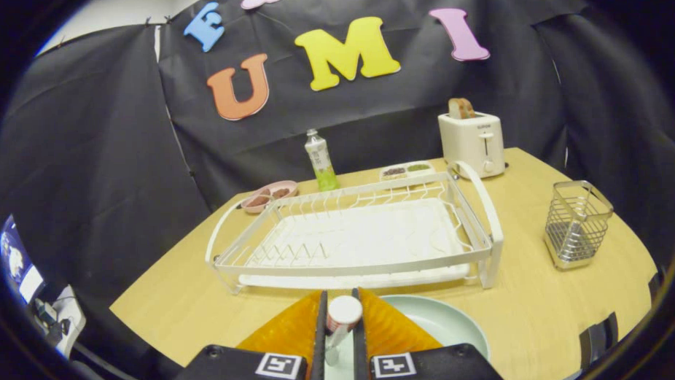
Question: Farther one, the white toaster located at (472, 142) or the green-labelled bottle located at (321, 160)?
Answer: the green-labelled bottle

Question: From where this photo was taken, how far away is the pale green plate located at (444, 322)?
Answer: about 19.6 cm

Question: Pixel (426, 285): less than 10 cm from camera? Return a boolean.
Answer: false

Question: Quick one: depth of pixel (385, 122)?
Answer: about 81.3 cm

